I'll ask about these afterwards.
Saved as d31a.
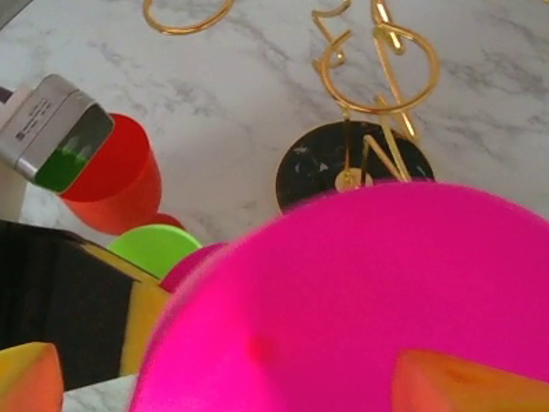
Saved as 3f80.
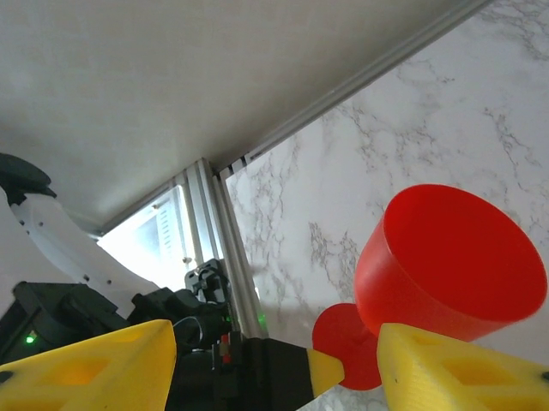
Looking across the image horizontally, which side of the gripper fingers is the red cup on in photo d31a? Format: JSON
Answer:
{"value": "left"}
